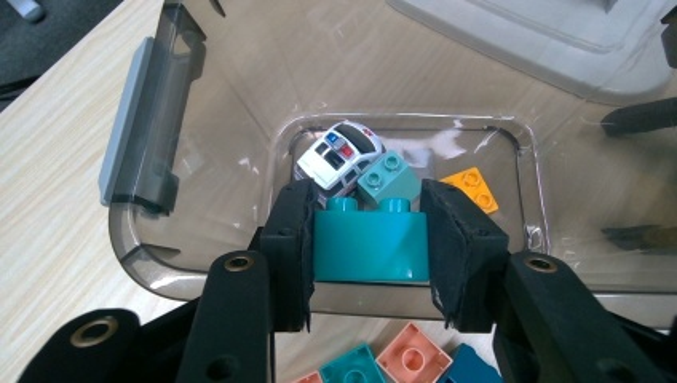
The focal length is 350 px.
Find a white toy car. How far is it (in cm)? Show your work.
Location: (337, 158)
Edges: (318, 139), (356, 178)
Size in the image = √((356 − 318)² + (178 − 139)²) = 54 px
Real size ≈ 3.5 cm
Distance from the camera = focal length × real size / size in the image = 350 × 3.5 / 54 = 22.7 cm
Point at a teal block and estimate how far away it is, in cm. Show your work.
Location: (388, 181)
Edges: (371, 204), (407, 168)
Size in the image = √((407 − 371)² + (204 − 168)²) = 51 px
Real size ≈ 3.3 cm
Distance from the camera = focal length × real size / size in the image = 350 × 3.3 / 51 = 22.6 cm
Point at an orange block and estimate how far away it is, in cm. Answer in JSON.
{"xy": [467, 179], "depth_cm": 22.6}
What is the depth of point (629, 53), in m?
0.26
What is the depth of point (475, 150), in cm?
25.7
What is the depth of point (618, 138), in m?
0.25
